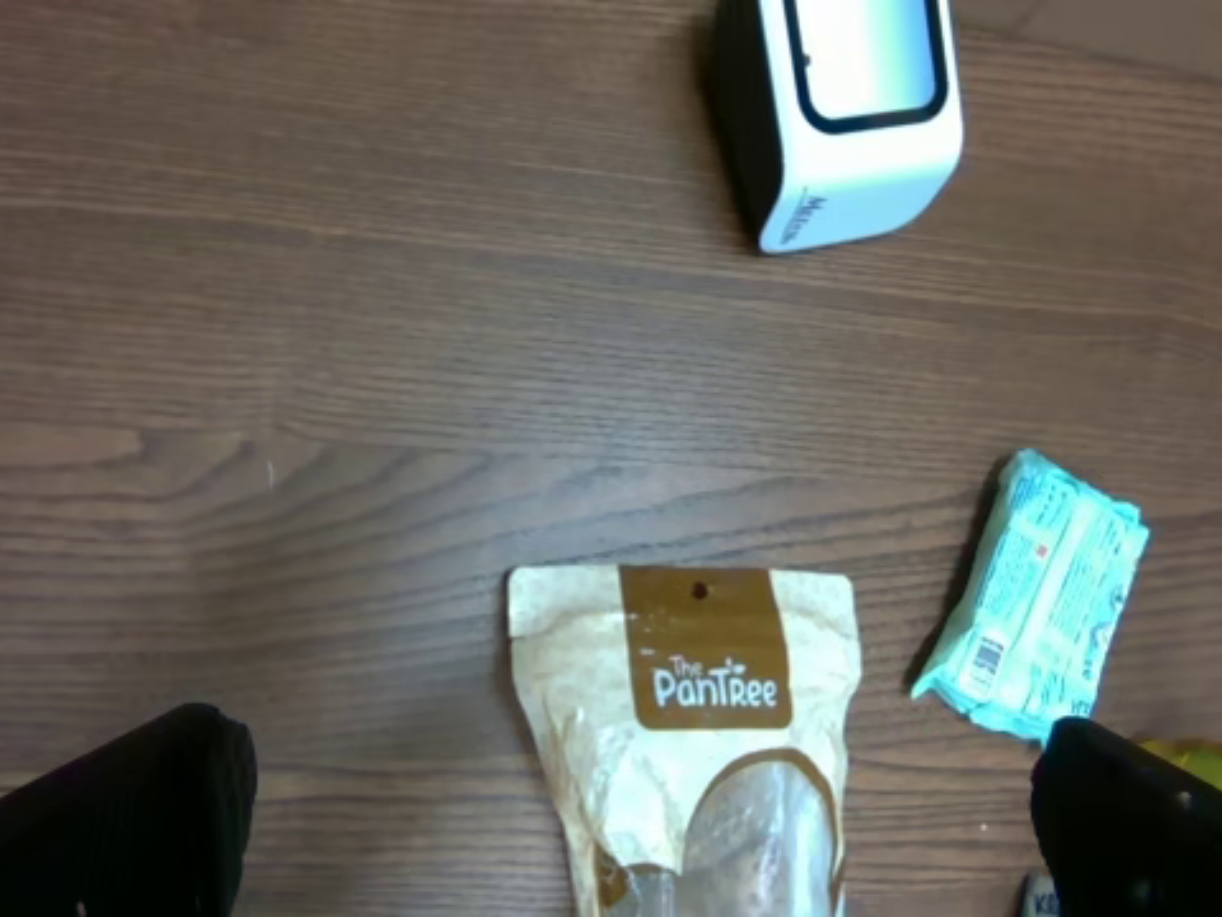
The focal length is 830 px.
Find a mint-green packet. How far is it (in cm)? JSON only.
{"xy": [1017, 663], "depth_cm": 36.0}
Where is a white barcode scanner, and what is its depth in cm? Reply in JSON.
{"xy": [833, 67], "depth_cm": 33.2}
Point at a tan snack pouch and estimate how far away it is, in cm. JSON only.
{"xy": [688, 666], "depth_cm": 31.5}
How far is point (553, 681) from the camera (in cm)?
30.3
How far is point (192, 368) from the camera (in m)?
0.322
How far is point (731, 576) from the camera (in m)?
0.348
